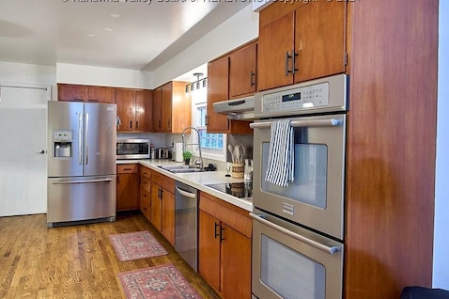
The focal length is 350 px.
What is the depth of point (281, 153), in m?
1.665
